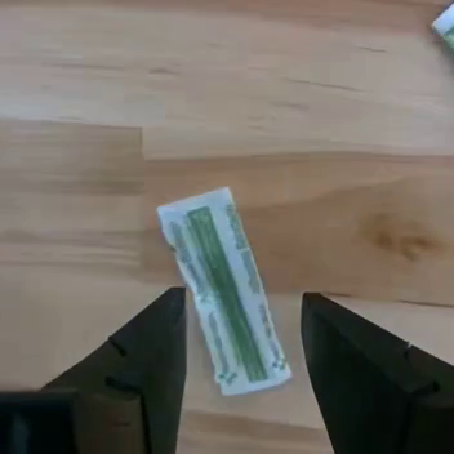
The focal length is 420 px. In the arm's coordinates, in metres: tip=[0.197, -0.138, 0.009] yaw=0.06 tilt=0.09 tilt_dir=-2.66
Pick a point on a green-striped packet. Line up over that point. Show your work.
Green-striped packet: pixel (223, 290)
Going straight down, the gripper lands at: (248, 294)
Gap right in the image ≈ -0.007 m
Gap up in the image ≈ 0.000 m
Image right, in the arm's axes = (cos(yaw), sin(yaw)) = (cos(0.06), sin(0.06)) = (0.998, 0.060)
Image up, in the arm's axes = (-sin(yaw), cos(yaw)) = (-0.060, 0.998)
Move = gap right × image right + gap up × image up = -0.007 × (0.998, 0.060) + 0.000 × (-0.060, 0.998) = (-0.007, 0.000) m
New position = tip + move = (0.197, -0.138) + (-0.007, 0.000) = (0.190, -0.138) m
Distance to move = √((-0.007)² + 0.000²) = 0.007 m
Lined up before moving (within 0.02 m)? 0.007 < 0.02, so yes
